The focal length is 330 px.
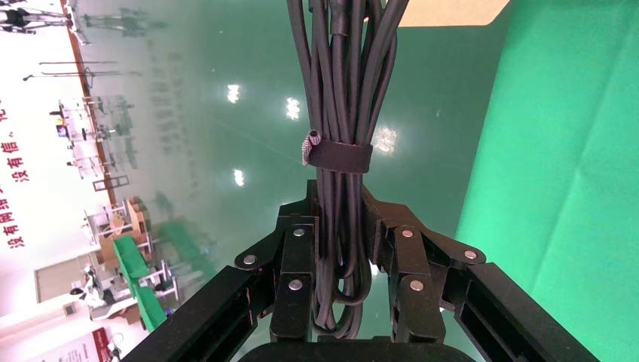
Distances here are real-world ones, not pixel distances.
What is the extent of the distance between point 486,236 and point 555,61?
0.857 feet

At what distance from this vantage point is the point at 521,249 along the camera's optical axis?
1.558ft

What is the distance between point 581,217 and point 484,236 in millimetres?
133

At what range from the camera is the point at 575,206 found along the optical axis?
0.41 meters

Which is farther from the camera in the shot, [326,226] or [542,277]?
[542,277]

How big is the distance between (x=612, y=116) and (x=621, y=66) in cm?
5.1

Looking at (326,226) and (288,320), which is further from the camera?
(326,226)

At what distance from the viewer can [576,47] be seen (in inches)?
14.21

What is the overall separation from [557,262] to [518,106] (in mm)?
217

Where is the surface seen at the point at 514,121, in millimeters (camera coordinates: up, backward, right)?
(84, -432, 257)

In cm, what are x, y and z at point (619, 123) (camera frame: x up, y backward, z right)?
(6.7, -35.2, 32.4)

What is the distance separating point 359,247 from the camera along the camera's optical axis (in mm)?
146

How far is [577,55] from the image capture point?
362 millimetres

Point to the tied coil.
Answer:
(342, 113)

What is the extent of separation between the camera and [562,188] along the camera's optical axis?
1.346ft

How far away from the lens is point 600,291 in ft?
1.35

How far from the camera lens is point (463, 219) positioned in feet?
1.76

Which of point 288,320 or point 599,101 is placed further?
point 599,101
